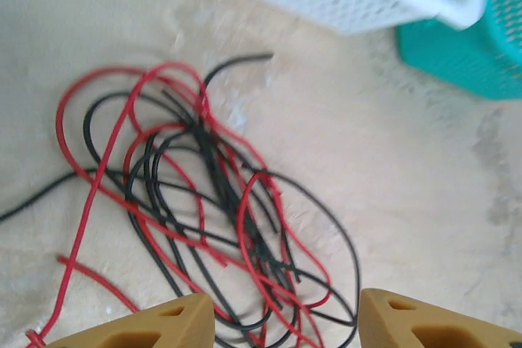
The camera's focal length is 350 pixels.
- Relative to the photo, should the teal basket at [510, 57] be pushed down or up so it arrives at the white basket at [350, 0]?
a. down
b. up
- b. up
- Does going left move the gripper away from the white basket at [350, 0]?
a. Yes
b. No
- a. Yes
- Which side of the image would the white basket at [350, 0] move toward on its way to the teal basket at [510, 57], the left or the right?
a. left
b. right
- b. right
